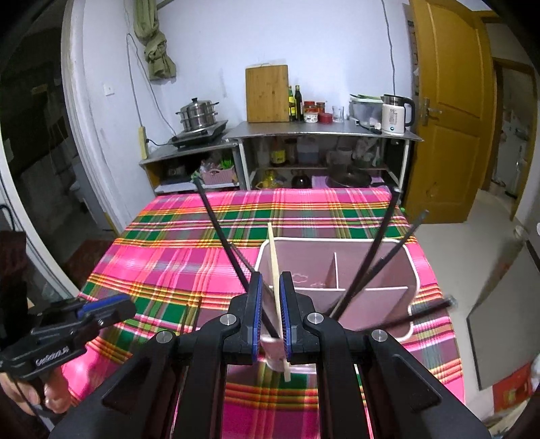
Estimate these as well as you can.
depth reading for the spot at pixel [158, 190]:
139 cm.
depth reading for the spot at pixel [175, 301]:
32 cm.
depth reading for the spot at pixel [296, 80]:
121 cm.
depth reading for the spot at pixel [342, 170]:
130 cm.
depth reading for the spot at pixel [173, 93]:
133 cm.
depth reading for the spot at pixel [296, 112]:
131 cm.
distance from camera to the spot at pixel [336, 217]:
46 cm.
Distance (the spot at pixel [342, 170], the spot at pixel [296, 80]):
74 cm.
